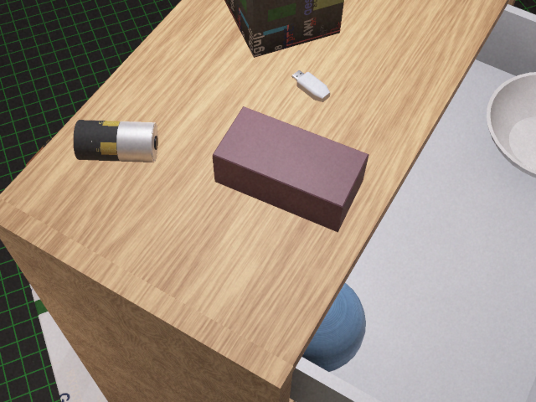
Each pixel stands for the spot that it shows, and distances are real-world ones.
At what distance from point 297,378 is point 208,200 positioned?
0.412 ft

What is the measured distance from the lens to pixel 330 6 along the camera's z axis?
0.500m

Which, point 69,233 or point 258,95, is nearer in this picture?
point 69,233

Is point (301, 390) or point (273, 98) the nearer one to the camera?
point (301, 390)

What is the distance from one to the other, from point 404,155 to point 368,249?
0.325 ft

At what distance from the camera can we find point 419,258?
53.8 cm

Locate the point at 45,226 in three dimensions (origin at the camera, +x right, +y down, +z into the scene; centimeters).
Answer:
(-13.8, 1.6, 43.9)

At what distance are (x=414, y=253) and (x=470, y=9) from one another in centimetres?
19.2

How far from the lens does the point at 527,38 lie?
0.598 meters

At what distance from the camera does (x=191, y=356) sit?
0.437m

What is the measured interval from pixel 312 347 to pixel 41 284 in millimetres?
205

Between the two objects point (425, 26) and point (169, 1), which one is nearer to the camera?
point (425, 26)

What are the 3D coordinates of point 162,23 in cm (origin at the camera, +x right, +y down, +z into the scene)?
(-7.9, -13.4, 53.2)

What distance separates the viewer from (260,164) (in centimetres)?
42.8

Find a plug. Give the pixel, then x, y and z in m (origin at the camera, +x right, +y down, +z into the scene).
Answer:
[311,86], at (0.031, -0.079, 0.490)

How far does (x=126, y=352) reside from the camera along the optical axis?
533 mm

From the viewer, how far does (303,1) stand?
48.6cm

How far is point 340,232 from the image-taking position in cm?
44.0
